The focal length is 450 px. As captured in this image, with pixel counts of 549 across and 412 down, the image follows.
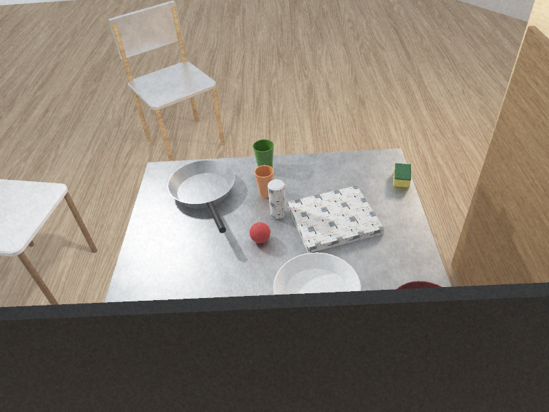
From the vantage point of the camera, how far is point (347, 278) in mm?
1293

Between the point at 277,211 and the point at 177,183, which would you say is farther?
the point at 177,183

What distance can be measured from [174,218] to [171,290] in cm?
30.5

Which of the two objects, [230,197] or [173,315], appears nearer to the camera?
[173,315]

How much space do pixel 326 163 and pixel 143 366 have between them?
3.919ft

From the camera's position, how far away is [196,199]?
1.60 meters

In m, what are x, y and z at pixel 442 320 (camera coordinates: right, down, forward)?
(0.213, 0.144, 0.572)

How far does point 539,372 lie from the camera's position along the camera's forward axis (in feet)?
2.21

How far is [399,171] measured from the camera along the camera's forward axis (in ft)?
5.21

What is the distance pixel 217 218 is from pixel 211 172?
31.4cm

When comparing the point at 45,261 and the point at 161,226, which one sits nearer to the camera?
the point at 161,226

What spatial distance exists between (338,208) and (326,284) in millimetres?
296

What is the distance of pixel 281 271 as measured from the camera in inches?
51.00

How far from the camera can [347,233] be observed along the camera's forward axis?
140.5cm

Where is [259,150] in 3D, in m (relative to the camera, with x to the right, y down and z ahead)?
(-0.055, -0.204, 1.677)

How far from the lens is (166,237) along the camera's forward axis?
4.838ft

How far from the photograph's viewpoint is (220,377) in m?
0.67
